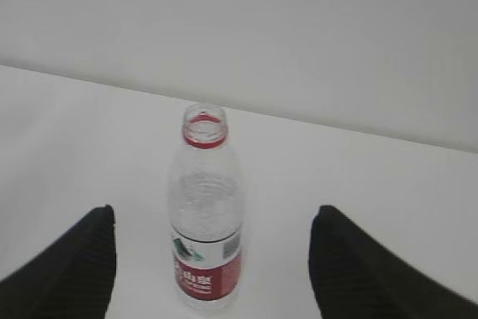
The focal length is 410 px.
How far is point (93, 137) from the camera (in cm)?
58.5
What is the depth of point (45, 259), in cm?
8.5
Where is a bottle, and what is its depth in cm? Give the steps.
Position in the image: (206, 195)
Edges: (168, 207), (243, 207)
Apparent size = 243 − 168 = 75 px
Physical size ≈ 5.9 cm
Depth = focal length × physical size ÷ apparent size = 410 × 5.9 ÷ 75 = 32.3 cm
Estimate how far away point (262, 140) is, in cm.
58.9
